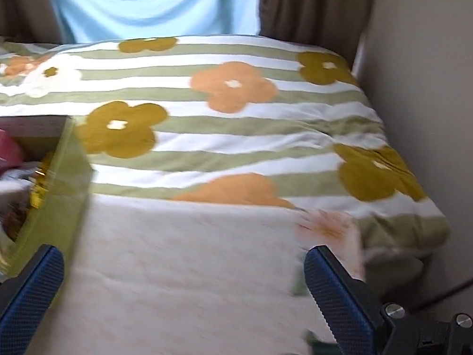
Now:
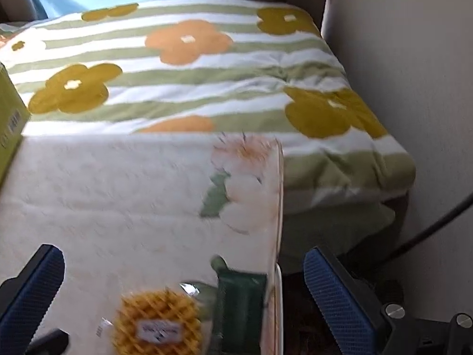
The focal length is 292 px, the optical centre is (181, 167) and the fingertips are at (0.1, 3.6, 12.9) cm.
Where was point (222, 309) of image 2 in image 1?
out of view
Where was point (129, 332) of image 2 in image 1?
out of view
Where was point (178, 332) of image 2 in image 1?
out of view
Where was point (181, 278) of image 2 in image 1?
[280, 353]
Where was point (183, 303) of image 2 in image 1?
out of view
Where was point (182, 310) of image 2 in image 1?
out of view
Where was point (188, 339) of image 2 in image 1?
out of view
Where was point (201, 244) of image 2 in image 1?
[295, 321]
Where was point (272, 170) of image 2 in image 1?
[350, 248]
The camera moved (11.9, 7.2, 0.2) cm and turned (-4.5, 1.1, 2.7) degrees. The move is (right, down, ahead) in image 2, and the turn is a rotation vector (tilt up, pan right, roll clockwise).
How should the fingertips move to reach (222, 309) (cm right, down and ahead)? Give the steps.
Same point in image 1: out of view, so can't triangulate
Depth by eye ≈ 26.2 cm
Right of the camera ≈ 4.0 cm
Down from the camera ≈ 14.0 cm
From the fingertips = (right, down, depth) − fingertips = (4.0, 14.0, 26.2) − (0.1, 3.6, 12.9) = (3.9, 10.4, 13.3) cm
Between the fingers? no
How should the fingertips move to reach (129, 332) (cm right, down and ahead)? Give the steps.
Same point in image 1: out of view, so can't triangulate
Depth by eye ≈ 23.8 cm
Right of the camera ≈ -4.8 cm
Down from the camera ≈ 15.3 cm
From the fingertips = (right, down, depth) − fingertips = (-4.8, 15.3, 23.8) − (0.1, 3.6, 12.9) = (-4.9, 11.7, 10.9) cm
Between the fingers? no
